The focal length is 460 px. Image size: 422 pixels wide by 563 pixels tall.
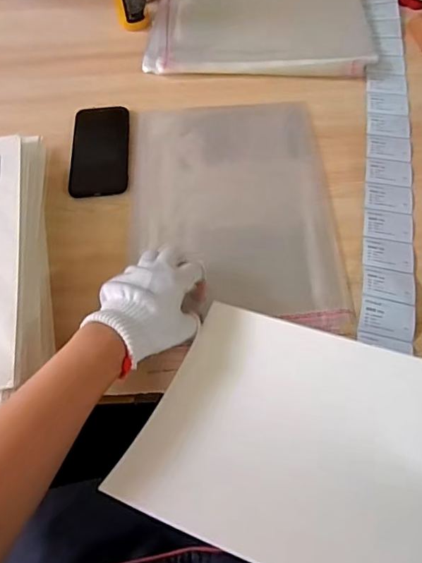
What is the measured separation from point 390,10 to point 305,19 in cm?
14.2

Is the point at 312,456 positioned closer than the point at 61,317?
Yes

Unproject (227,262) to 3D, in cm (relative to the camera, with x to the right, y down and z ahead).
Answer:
(2.0, -2.6, 55.7)

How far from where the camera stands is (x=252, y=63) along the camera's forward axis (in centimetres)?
66.5

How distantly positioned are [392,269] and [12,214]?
430mm

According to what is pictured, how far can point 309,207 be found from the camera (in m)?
0.577

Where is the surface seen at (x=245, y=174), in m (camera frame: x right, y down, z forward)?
(0.046, -0.142, 0.596)

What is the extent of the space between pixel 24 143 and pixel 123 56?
266 mm

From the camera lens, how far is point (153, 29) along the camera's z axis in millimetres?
698

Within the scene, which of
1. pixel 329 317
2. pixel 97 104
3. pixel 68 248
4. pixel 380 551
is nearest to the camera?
pixel 380 551

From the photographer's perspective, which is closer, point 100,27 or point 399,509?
point 399,509

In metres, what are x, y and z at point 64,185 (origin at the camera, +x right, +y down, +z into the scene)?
(-0.194, -0.129, 0.604)

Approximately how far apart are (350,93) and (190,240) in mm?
326

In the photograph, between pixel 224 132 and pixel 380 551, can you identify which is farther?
pixel 224 132

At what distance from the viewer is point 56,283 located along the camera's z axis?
557mm

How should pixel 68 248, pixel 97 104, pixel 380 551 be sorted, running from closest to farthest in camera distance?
pixel 380 551, pixel 68 248, pixel 97 104

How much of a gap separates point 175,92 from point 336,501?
541mm

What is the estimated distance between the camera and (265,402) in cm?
45.3

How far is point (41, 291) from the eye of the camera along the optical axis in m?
0.510

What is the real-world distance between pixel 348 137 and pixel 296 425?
38.5 centimetres

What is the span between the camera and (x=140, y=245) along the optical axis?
1.835 feet

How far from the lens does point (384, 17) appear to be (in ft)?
2.291

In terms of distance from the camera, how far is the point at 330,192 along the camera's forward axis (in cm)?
58.6
